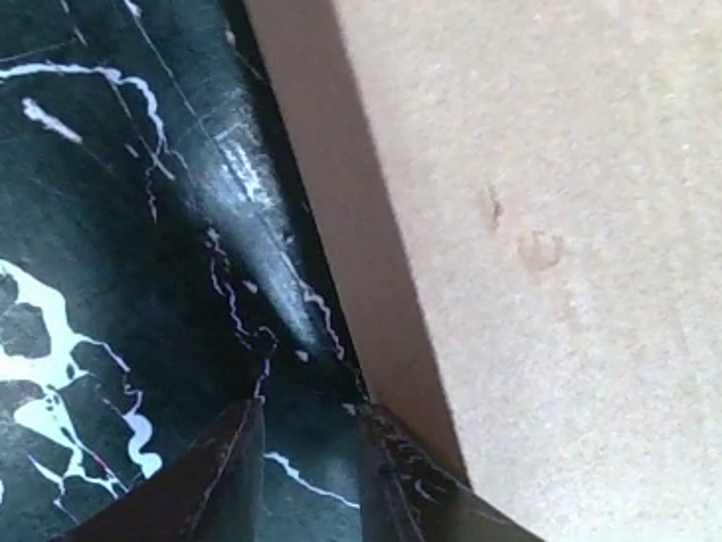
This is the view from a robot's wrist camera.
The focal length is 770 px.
What's the range from the camera to pixel x=105, y=434? No need to be exact. Tell me briefly.
By my estimate, pixel x=105, y=434 is 0.14m from the camera.
What depth would a depth sensor at the camera report for pixel x=303, y=281? No need to be exact. Answer in a sentence.
From where the picture was taken, pixel x=303, y=281 is about 0.15m away.
Between pixel x=440, y=477 and pixel x=16, y=408, which is nearer the lens? Answer in a sentence.
For pixel x=16, y=408 versus pixel x=440, y=477, closer to the camera is pixel x=440, y=477.
How far is pixel x=695, y=519 to pixel x=303, y=281? No need to be exact. Tell me briefly.
Pixel x=695, y=519 and pixel x=303, y=281 are 0.08m apart.
Tell me the distance from the viewpoint to pixel x=695, y=519. No need to be exact. Tell me briefly.
By my estimate, pixel x=695, y=519 is 0.12m from the camera.
How far is pixel x=376, y=80 from me, looking through this camera? No need to be exact. Tell me briefly.
The distance from the camera to pixel x=376, y=80 is 0.10m.
Depth estimate for pixel x=125, y=424, please. No need to be exact. Tell me briefly.
The z-distance from the camera to pixel x=125, y=424 is 0.14m.
Distance of pixel x=16, y=408 relative to pixel x=125, y=424? No need to be exact. Answer in a sentence.
A straight line from pixel x=125, y=424 to pixel x=16, y=408 would be 0.02m long.
